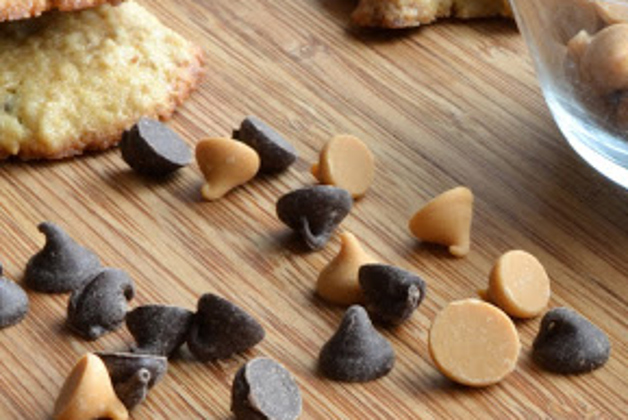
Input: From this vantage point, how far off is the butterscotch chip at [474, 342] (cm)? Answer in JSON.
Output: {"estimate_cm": 43.8}
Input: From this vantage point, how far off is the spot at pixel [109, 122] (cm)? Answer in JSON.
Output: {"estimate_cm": 49.8}
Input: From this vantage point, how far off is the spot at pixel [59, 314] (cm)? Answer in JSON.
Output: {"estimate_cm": 45.6}
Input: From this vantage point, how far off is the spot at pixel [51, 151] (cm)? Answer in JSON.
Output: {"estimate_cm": 49.3}
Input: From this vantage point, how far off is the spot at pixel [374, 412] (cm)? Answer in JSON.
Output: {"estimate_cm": 43.4}
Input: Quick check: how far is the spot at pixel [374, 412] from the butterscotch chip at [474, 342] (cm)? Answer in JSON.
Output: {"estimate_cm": 1.8}
